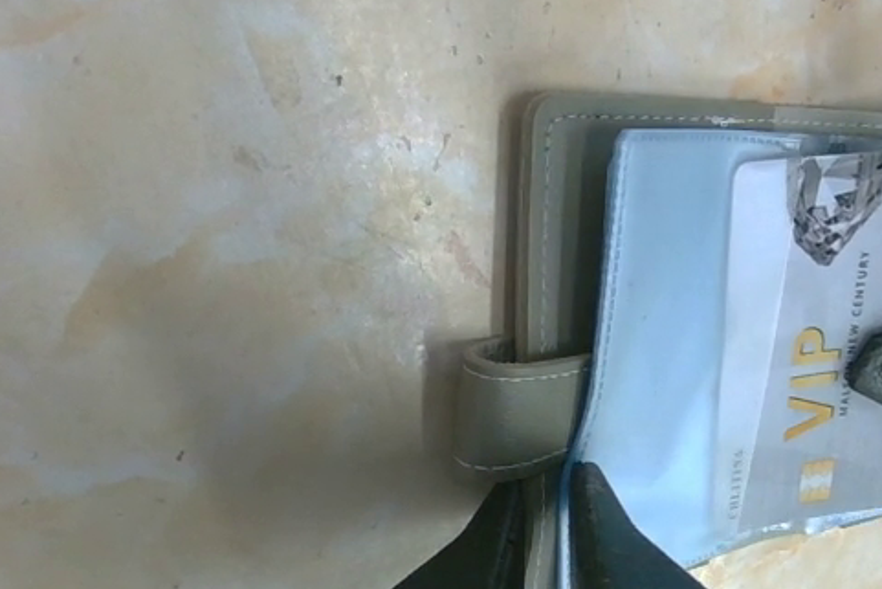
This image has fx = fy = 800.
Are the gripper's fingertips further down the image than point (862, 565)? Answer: no
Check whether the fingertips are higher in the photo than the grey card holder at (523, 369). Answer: no
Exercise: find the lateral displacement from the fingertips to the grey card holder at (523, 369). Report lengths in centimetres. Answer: left by 0.5
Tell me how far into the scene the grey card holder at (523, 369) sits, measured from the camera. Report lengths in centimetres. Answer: 13.8
